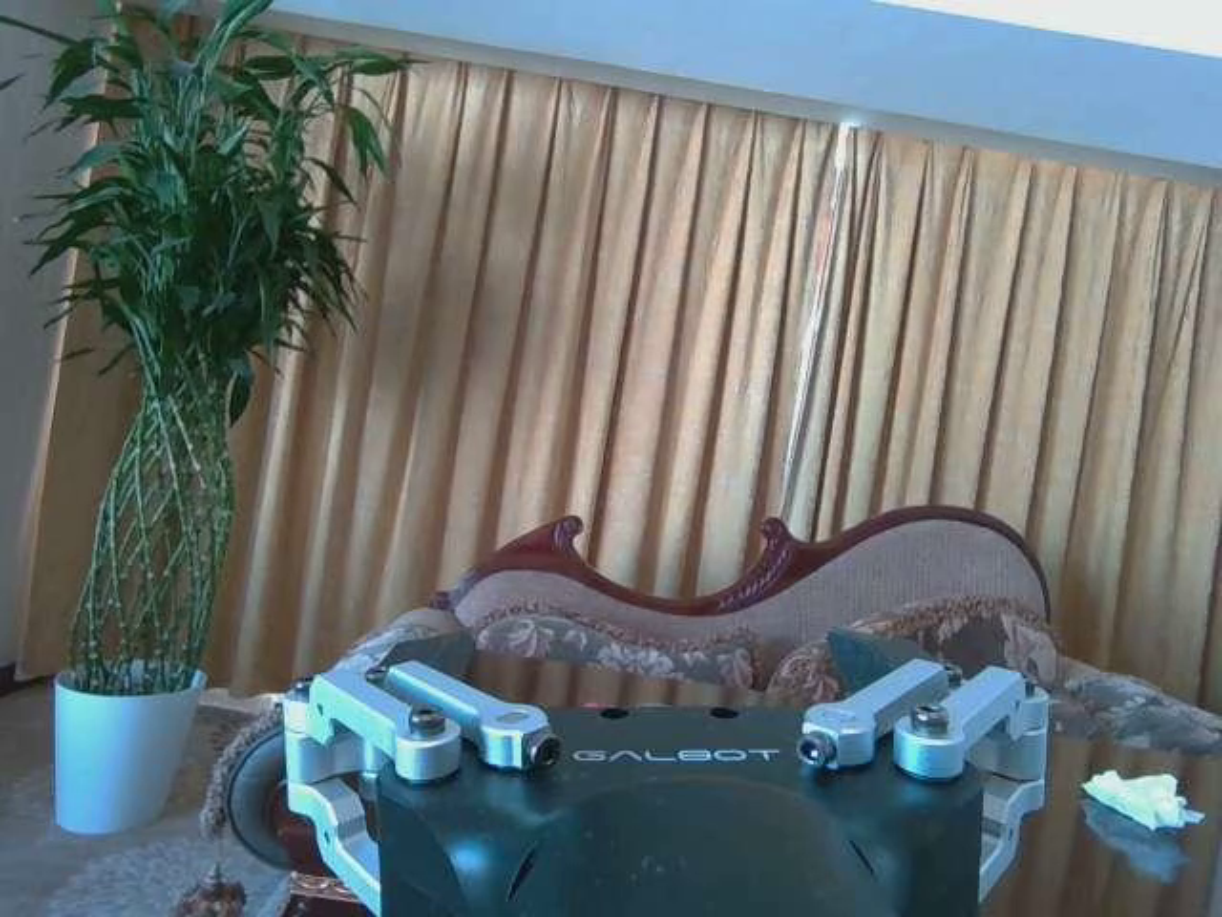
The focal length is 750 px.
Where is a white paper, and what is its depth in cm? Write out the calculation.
Pixel: (1148, 801)
Edges: (1142, 823), (1145, 776)
Apparent size = √((1145 - 1142)² + (823 - 776)²) = 47 px
Physical size ≈ 4.4 cm
Depth = focal length · physical size / apparent size = 750 · 4.4 / 47 = 70.2 cm
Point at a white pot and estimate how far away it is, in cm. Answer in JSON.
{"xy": [121, 744], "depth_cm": 178.3}
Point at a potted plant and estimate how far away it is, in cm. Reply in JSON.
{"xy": [205, 247], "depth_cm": 178.6}
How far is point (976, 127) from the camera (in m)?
2.370
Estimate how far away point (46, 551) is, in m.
2.514
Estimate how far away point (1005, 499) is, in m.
2.668
